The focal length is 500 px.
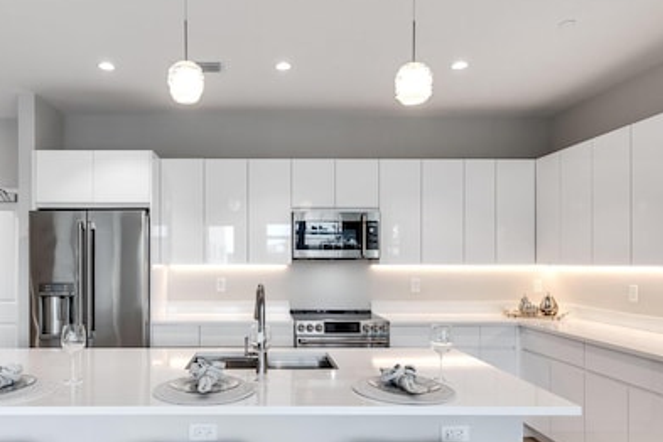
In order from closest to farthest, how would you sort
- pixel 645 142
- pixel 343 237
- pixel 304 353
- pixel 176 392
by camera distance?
1. pixel 176 392
2. pixel 304 353
3. pixel 645 142
4. pixel 343 237

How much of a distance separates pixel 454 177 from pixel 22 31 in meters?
3.43

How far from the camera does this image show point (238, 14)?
2712 mm

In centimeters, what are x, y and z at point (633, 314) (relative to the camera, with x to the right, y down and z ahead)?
(209, 68, 384)

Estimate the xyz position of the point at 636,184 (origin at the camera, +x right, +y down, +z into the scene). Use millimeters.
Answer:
(1874, -210, 3472)

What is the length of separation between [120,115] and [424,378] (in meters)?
3.72

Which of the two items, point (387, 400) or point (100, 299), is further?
point (100, 299)

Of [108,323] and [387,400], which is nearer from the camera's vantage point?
[387,400]

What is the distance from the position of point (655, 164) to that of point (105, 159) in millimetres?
3696

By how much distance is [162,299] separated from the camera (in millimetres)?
4033

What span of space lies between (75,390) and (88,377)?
0.71ft

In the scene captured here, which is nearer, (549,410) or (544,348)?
(549,410)

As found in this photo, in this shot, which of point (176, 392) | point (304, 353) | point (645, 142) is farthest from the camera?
point (645, 142)

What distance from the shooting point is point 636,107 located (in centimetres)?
402

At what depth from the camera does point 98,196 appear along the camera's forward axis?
12.1ft

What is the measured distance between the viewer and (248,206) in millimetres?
4250

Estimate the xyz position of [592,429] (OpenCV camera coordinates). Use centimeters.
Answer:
(158, 130, 327)

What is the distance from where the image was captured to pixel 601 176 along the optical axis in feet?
12.5

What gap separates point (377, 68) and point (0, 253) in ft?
12.2

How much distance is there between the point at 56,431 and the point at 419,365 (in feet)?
4.97

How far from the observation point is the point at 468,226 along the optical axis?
14.9 feet

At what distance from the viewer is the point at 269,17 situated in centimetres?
278

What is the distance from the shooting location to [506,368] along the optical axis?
4.10 meters
